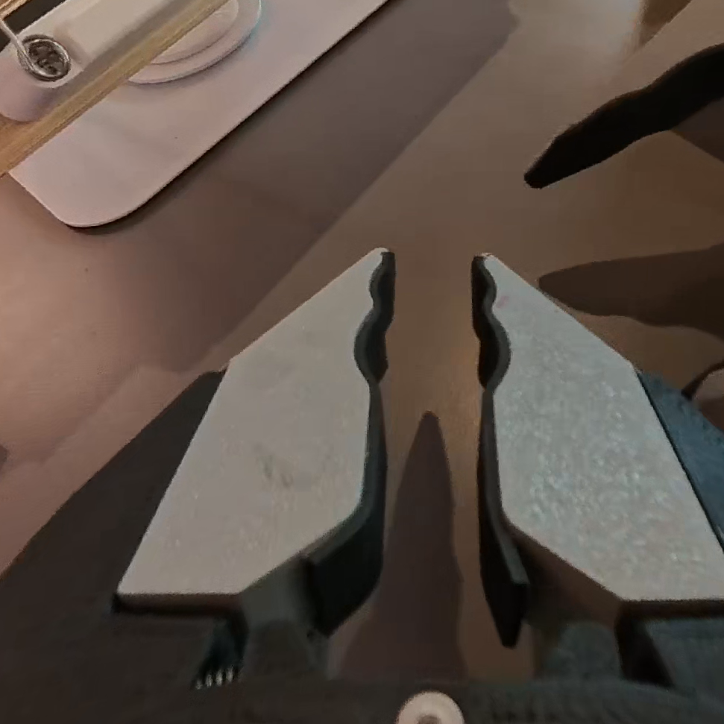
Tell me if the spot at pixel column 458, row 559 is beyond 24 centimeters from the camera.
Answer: Nope.
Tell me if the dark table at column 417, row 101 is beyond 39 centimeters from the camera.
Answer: Nope.
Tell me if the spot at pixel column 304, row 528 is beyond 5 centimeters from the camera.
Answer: Yep.
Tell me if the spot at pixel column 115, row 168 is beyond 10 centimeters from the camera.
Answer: Yep.
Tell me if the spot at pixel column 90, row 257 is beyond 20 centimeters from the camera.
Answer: Yep.
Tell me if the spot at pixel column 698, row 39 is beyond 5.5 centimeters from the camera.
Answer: Yep.
